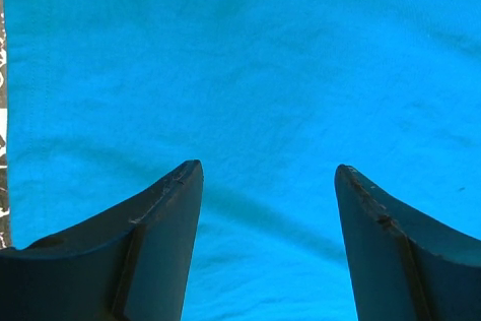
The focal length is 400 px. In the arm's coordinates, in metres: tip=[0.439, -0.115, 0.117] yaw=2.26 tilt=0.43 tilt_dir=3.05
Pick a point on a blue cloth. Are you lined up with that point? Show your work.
Blue cloth: pixel (193, 18)
Spot straight below the gripper: (219, 61)
Offset right in the image ≈ -0.012 m
Offset up in the image ≈ 0.027 m
Image right, in the arm's axes = (cos(yaw), sin(yaw)) = (cos(2.26), sin(2.26)) = (-0.636, 0.772)
Image up, in the arm's axes = (-sin(yaw), cos(yaw)) = (-0.772, -0.636)
Move = offset right × image right + offset up × image up = -0.012 × (-0.636, 0.772) + 0.027 × (-0.772, -0.636) = (-0.013, -0.026) m
New position = tip + move = (0.439, -0.115) + (-0.013, -0.026) = (0.426, -0.141) m
Length of the move = √((-0.013)² + (-0.026)²) = 0.029 m
Lined up (within 0.02 m)? 0.029 ≥ 0.02, so no
